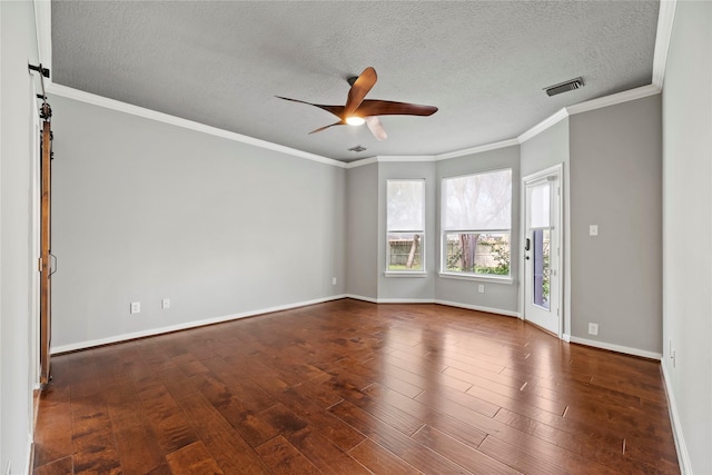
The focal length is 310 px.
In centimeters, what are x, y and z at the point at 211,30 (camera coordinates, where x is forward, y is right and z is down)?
(230, -107, -153)

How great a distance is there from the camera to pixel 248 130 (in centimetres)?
437

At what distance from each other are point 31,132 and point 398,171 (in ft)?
15.8

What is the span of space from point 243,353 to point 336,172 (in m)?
3.90

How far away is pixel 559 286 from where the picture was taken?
3.76m

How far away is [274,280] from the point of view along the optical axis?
198 inches

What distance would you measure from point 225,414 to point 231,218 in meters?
2.95

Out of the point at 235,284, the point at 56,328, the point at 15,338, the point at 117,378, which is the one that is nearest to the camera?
the point at 15,338

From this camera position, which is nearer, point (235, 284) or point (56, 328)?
point (56, 328)

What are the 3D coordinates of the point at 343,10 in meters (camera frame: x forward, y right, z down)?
(2.09, -0.09, -1.53)

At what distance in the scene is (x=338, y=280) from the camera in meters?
6.15

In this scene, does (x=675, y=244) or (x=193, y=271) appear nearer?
(x=675, y=244)

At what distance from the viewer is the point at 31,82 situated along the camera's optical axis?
1796 mm

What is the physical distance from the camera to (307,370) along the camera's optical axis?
2.79 meters

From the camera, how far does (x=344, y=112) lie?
2955 mm

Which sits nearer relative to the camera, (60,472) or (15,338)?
(15,338)

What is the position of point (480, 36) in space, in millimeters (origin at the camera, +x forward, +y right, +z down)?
(2336, 934, -1517)

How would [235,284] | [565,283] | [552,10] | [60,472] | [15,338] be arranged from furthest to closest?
1. [235,284]
2. [565,283]
3. [552,10]
4. [60,472]
5. [15,338]

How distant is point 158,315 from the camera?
377 centimetres

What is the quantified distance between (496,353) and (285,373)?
2.15m

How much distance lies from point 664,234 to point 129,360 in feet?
17.0

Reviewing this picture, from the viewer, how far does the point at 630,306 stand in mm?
3209

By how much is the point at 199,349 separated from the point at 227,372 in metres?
0.73
